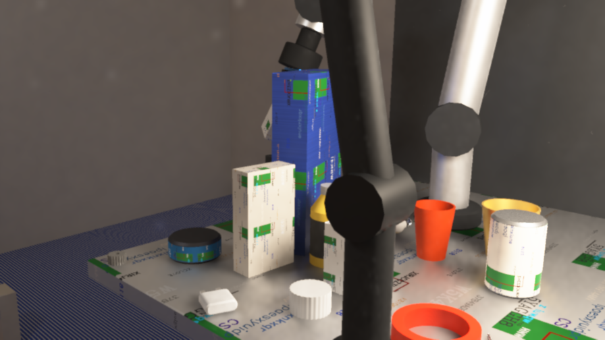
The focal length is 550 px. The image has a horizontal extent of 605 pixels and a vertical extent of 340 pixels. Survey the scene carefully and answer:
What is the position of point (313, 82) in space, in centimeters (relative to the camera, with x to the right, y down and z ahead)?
(1.7, -13.7, 86.3)

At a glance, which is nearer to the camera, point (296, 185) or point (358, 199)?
point (358, 199)

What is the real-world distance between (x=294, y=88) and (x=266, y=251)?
254 millimetres

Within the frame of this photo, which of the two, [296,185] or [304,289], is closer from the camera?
[304,289]

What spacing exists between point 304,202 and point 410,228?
270 mm

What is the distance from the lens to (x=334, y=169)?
1.018 metres

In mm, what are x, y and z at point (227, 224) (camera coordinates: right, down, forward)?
(-143, 105, 1057)

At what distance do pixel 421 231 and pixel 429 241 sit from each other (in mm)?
19

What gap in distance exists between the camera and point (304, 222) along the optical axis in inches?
34.99

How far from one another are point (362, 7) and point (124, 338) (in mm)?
2129

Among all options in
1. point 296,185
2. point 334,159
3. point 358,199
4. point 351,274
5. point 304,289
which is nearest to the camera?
point 358,199

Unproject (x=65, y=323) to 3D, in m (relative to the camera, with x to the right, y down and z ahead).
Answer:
(-1.031, 0.667, 2.388)

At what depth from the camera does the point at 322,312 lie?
0.697m

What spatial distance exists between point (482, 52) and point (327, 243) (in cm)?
48.0

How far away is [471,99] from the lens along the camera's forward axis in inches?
39.69

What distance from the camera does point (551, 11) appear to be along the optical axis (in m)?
1.139

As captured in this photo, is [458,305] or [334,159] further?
[334,159]

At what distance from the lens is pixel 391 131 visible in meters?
1.455

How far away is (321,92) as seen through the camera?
90.6 centimetres

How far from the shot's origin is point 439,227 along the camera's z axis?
86.9 centimetres

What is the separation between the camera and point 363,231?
1.625 ft

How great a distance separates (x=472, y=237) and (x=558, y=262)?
0.156 m

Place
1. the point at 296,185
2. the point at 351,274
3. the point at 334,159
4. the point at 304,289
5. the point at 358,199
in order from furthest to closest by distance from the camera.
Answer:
1. the point at 334,159
2. the point at 296,185
3. the point at 304,289
4. the point at 351,274
5. the point at 358,199
